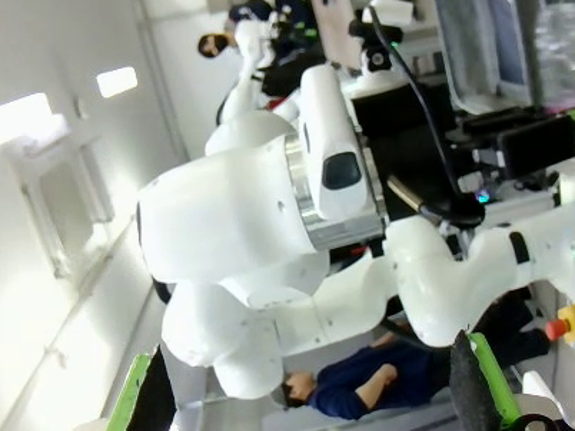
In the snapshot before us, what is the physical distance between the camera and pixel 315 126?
298 mm

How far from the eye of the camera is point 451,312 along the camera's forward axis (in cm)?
75.9

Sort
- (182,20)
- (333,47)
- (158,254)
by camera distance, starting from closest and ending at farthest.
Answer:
1. (158,254)
2. (333,47)
3. (182,20)

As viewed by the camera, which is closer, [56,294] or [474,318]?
[474,318]

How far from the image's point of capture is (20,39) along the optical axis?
2728 millimetres

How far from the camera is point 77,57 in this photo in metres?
3.565

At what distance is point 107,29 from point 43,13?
1.311 m

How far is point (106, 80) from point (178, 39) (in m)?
1.966

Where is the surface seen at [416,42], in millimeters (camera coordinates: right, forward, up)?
(546, 2090, 734)

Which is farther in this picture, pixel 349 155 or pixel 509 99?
pixel 509 99

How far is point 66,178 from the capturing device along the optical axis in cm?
290.0

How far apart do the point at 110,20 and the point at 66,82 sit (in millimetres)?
1560

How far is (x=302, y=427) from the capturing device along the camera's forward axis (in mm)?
4060

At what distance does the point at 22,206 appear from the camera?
7.913ft

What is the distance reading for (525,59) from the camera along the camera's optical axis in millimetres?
549

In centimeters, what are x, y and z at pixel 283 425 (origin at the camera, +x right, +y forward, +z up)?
(-3.3, 411.0, -174.5)

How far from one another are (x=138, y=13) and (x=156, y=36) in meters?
0.407

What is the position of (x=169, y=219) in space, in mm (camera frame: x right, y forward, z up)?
(-80, 348, -3)

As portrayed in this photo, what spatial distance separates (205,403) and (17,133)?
2.916m

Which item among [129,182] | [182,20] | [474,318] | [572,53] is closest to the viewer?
[572,53]

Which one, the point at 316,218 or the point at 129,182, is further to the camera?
the point at 129,182

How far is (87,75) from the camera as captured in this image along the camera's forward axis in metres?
3.685

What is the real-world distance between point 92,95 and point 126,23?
165.0 centimetres
